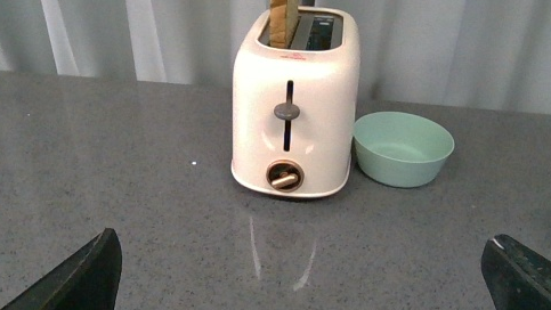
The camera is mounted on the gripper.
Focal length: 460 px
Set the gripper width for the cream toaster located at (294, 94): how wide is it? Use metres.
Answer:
0.120 m.
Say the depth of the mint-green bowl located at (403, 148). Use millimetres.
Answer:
597 mm.
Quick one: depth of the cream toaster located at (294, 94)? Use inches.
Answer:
16.8 in.
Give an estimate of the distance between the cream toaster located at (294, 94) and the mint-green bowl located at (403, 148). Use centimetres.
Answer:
23.6 cm.
